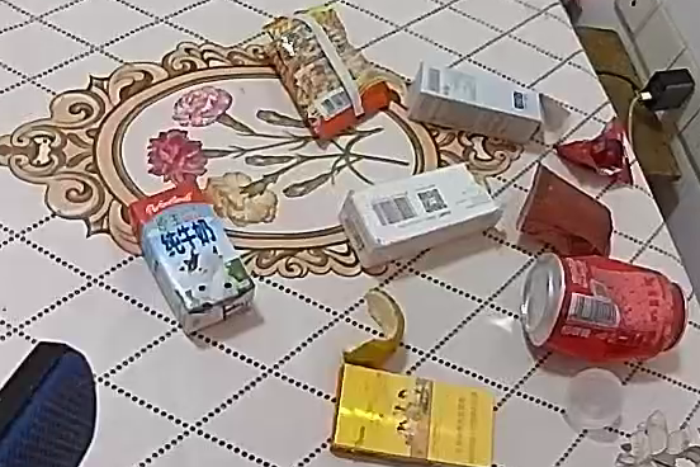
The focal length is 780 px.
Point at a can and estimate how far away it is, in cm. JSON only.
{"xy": [585, 305], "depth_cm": 49.7}
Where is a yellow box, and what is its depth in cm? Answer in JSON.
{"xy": [408, 420], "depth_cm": 45.8}
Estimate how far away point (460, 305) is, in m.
0.538
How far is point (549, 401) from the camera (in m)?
0.508
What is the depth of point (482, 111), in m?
0.623
